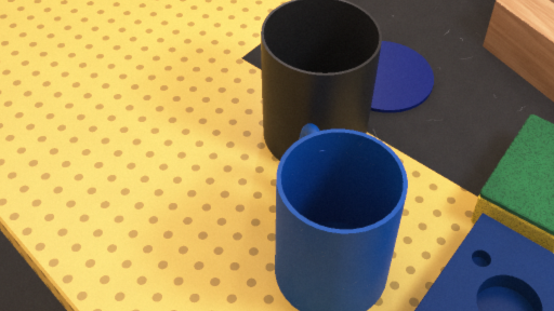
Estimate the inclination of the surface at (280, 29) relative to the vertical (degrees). 0
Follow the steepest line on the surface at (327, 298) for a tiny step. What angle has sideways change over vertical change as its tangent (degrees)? 0
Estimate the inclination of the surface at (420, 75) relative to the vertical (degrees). 90
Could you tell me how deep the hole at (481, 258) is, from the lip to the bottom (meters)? 0.01
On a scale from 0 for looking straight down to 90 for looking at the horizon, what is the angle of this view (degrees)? 40
